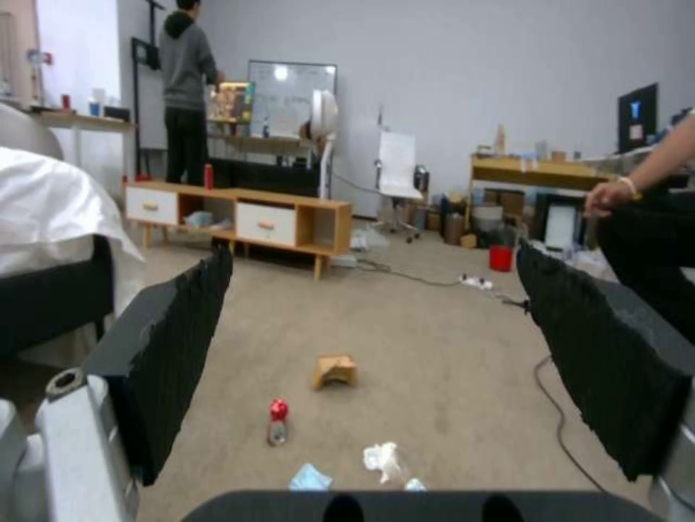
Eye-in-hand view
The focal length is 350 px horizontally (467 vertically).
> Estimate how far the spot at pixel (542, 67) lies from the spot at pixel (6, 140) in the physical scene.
521 cm
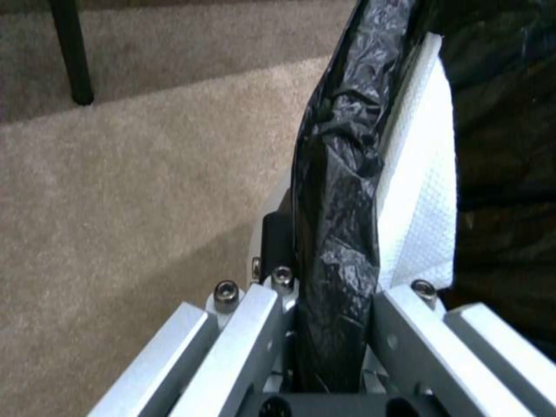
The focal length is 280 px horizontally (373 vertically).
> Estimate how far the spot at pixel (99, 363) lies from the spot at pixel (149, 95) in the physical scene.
30 cm
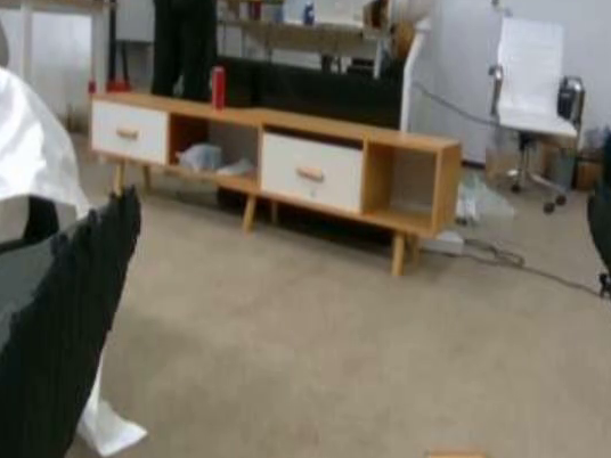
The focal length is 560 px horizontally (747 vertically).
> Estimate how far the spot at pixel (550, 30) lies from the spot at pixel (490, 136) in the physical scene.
102 cm
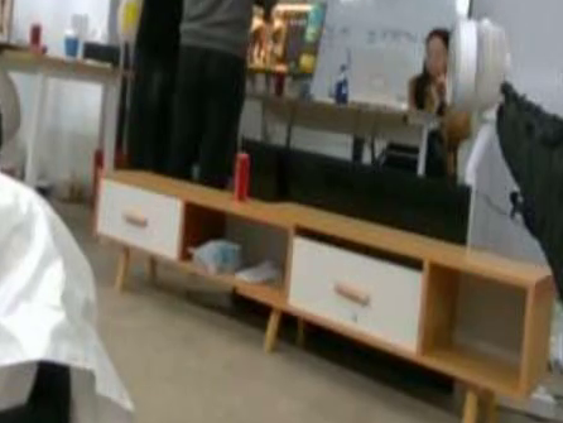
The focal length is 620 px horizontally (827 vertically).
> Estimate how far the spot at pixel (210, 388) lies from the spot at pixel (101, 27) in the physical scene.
283 cm
